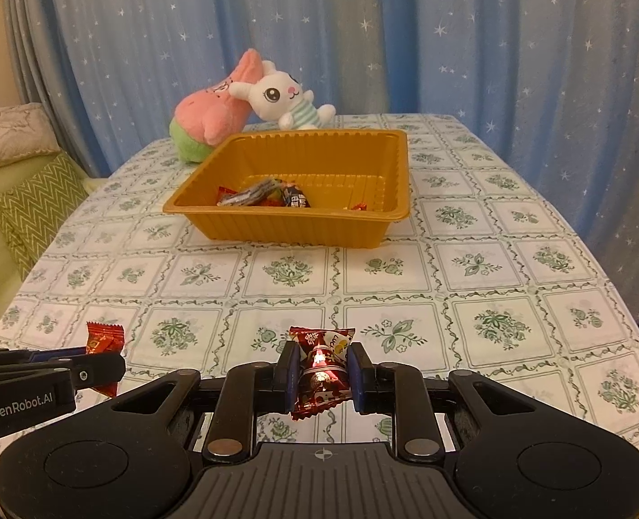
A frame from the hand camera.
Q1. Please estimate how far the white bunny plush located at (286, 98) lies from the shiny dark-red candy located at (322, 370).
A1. 21.7 inches.

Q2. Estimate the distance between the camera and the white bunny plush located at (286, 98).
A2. 22.0 inches.

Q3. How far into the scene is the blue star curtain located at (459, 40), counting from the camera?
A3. 24.7 inches.

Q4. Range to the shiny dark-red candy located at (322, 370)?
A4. 5.0 inches.

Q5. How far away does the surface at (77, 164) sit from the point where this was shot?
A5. 44.0 inches.

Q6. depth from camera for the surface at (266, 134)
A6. 18.9 inches.

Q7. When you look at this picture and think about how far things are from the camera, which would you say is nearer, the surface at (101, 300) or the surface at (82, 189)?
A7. The surface at (101, 300).

